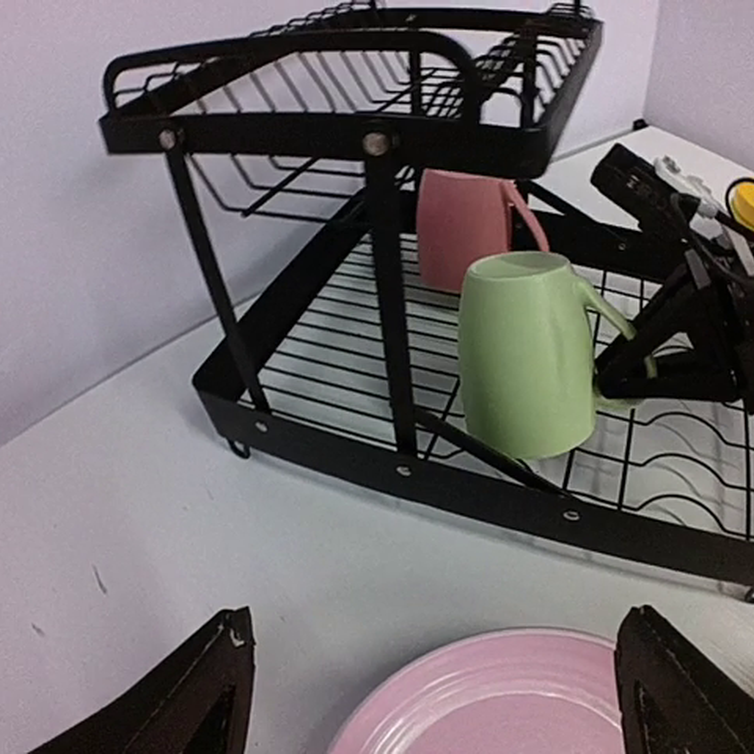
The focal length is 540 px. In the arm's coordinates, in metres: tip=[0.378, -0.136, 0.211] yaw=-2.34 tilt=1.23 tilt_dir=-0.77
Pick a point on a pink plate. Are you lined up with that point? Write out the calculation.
Pink plate: pixel (530, 690)
Going straight down, the gripper lands at: (440, 735)
Offset right in the picture ~ 0.045 m
Offset up in the picture ~ 0.023 m
Picture right, in the arm's axes = (cos(yaw), sin(yaw)) = (cos(-2.34), sin(-2.34)) = (-0.696, -0.718)
Picture up, in the arm's axes = (-sin(yaw), cos(yaw)) = (0.718, -0.696)
Move = offset right * picture right + offset up * picture up = 0.045 * (-0.696, -0.718) + 0.023 * (0.718, -0.696) = (-0.015, -0.048) m
Target = tip + move = (0.378, -0.136) + (-0.015, -0.048) = (0.363, -0.184) m
Length of the move = sqrt((-0.015)**2 + (-0.048)**2) = 0.050 m
Lined up (within 0.02 m)? 0.050 >= 0.02, so no
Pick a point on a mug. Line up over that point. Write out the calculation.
Mug: pixel (525, 346)
Going straight down, the gripper lands at: (440, 735)
Offset right in the picture ~ 0.044 m
Offset up in the picture ~ 0.170 m
Picture right, in the arm's axes = (cos(yaw), sin(yaw)) = (cos(-2.34), sin(-2.34)) = (-0.696, -0.718)
Picture up, in the arm's axes = (-sin(yaw), cos(yaw)) = (0.718, -0.696)
Move = offset right * picture right + offset up * picture up = 0.044 * (-0.696, -0.718) + 0.170 * (0.718, -0.696) = (0.091, -0.150) m
Target = tip + move = (0.378, -0.136) + (0.091, -0.150) = (0.469, -0.286) m
Length of the move = sqrt(0.091**2 + (-0.150)**2) = 0.175 m
Already lined up (within 0.02 m)? 0.175 >= 0.02, so no
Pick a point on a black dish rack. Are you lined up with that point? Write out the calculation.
Black dish rack: pixel (735, 514)
Going straight down, the gripper lands at: (440, 735)
Offset right in the picture ~ 0.206 m
Offset up in the picture ~ 0.127 m
Picture right, in the arm's axes = (cos(yaw), sin(yaw)) = (cos(-2.34), sin(-2.34)) = (-0.696, -0.718)
Picture up, in the arm's axes = (-sin(yaw), cos(yaw)) = (0.718, -0.696)
Move = offset right * picture right + offset up * picture up = 0.206 * (-0.696, -0.718) + 0.127 * (0.718, -0.696) = (-0.052, -0.236) m
Target = tip + move = (0.378, -0.136) + (-0.052, -0.236) = (0.326, -0.372) m
Length of the move = sqrt((-0.052)**2 + (-0.236)**2) = 0.242 m
Lined up (within 0.02 m)? 0.242 >= 0.02, so no
